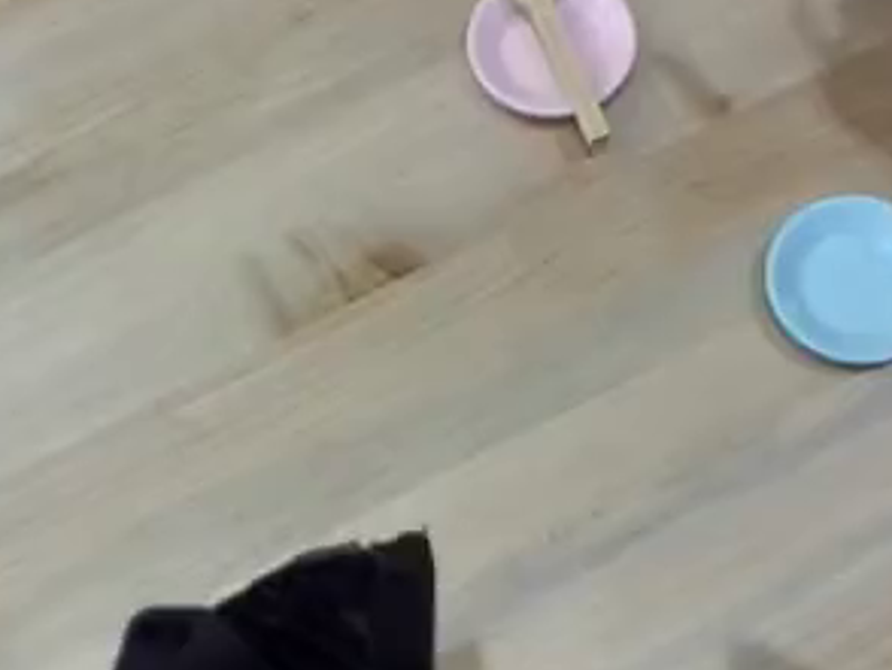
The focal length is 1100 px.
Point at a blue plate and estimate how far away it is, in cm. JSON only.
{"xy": [854, 268], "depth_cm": 49.4}
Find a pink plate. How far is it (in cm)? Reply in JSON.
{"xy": [502, 50], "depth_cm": 52.7}
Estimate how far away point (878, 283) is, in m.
0.49
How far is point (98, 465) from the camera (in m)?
0.49
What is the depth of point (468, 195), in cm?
51.5
